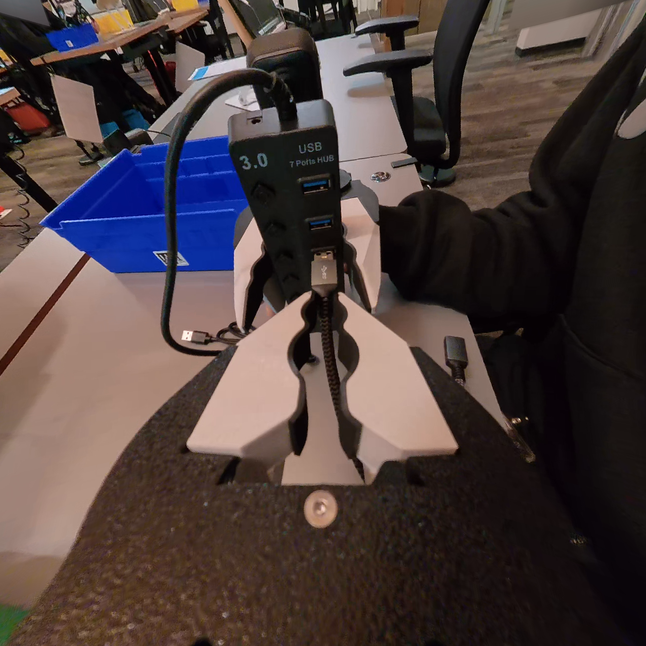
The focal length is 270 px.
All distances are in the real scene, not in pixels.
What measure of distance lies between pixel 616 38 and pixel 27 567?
432.2 centimetres

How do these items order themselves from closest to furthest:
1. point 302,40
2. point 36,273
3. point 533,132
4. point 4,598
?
point 302,40, point 4,598, point 36,273, point 533,132

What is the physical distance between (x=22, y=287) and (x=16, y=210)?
3.112m

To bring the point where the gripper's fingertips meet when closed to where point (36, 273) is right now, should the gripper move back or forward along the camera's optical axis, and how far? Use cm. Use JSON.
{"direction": "forward", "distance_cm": 32.1}

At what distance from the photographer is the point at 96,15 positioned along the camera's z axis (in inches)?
91.25

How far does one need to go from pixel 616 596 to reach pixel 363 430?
283 millimetres

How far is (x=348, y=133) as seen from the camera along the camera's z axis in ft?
2.049

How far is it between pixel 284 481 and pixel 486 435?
0.209 m

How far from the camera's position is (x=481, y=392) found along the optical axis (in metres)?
0.249

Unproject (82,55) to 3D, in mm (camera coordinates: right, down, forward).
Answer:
(-1830, -2042, 2066)

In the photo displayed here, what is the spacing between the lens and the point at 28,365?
35.2cm

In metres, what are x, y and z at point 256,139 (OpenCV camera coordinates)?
(-0.027, -0.075, 0.111)

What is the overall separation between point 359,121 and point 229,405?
30.75 inches

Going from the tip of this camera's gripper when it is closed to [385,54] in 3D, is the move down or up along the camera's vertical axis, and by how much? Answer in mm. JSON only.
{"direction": "up", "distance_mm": 754}

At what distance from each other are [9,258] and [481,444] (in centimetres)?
298.6

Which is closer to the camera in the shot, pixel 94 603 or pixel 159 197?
pixel 94 603

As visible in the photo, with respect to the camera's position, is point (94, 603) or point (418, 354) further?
point (418, 354)

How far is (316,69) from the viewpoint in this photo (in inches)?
6.74

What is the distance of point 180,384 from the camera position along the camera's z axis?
30.2 cm

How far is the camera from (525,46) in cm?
273.3

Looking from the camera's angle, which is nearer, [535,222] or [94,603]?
[94,603]

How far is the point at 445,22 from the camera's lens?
37.09 inches

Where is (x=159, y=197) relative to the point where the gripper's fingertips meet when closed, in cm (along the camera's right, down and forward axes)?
(-31.5, -22.7, 37.0)

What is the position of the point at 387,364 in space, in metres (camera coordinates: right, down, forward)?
(0.021, 0.014, 0.088)

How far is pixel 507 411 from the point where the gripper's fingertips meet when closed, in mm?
273

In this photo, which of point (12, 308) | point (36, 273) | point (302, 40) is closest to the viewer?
point (302, 40)

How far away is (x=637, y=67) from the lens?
8.17 inches
